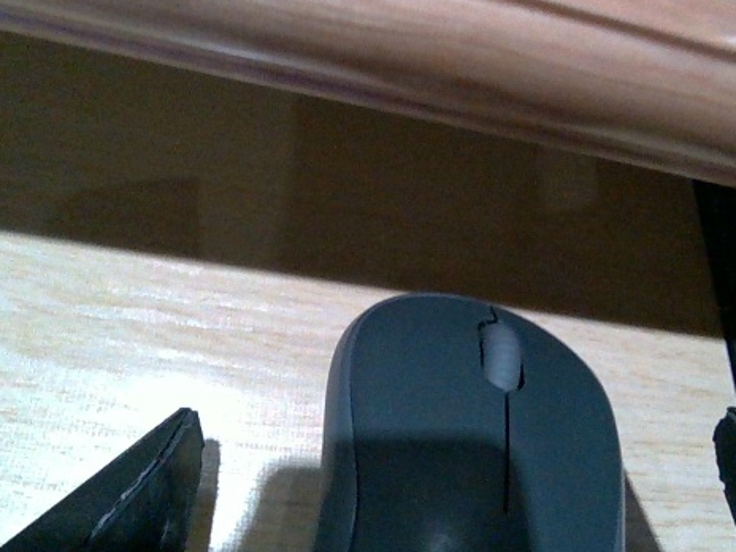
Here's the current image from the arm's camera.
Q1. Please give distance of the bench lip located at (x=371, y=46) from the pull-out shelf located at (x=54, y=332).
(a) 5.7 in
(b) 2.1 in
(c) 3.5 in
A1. (c)

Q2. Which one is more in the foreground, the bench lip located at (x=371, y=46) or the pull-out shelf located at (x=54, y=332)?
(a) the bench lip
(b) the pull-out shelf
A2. (a)

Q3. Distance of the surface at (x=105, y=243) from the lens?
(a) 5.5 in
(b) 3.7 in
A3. (a)

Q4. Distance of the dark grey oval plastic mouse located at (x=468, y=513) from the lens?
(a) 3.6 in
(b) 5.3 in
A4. (a)

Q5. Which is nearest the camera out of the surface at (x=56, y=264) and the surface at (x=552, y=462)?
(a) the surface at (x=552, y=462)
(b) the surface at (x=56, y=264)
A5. (a)

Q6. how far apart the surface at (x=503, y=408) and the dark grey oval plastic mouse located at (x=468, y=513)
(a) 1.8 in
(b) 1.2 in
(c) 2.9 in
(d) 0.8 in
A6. (d)

